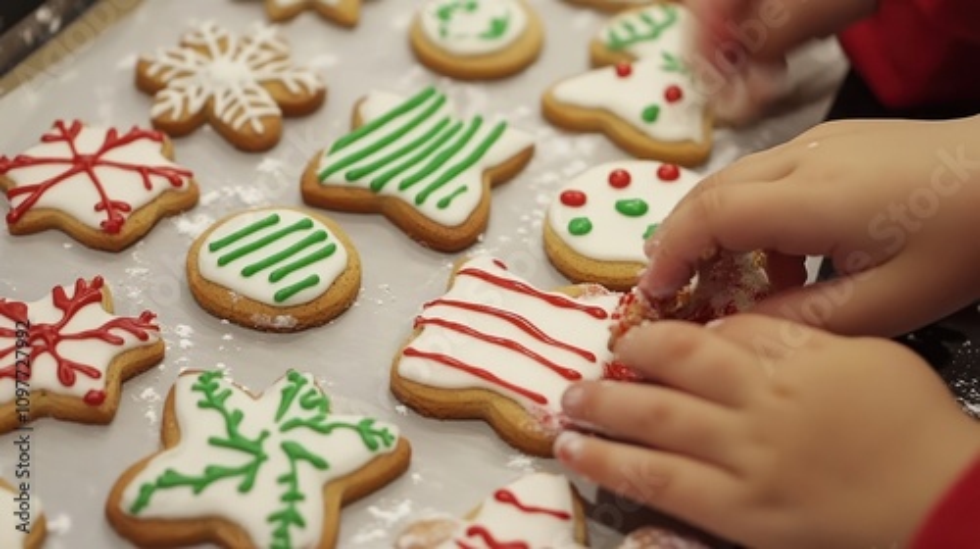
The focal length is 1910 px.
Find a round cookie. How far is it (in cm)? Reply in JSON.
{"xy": [275, 269], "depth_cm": 56.8}
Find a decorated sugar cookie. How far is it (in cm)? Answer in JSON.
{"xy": [418, 167], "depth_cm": 60.7}
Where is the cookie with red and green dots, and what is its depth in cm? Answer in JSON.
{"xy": [612, 218], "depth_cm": 59.2}
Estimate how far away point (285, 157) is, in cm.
61.9
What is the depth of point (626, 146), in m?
0.628
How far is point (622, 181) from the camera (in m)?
0.601
